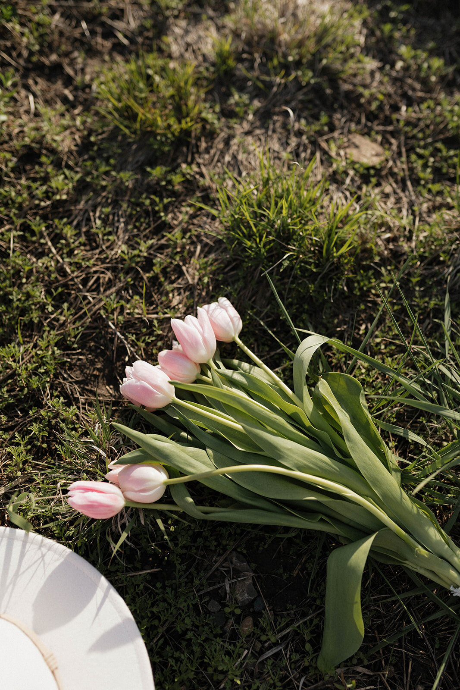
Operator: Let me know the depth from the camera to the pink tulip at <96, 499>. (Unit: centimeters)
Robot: 48.5 cm
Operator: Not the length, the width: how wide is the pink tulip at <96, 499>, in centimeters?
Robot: 3.3 cm
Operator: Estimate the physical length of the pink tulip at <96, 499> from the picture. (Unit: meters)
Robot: 0.053 m
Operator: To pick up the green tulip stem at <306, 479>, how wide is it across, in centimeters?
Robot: 0.8 cm
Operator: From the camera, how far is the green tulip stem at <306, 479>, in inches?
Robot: 19.1 in
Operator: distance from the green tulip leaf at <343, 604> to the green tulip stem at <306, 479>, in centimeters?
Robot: 11.5 cm
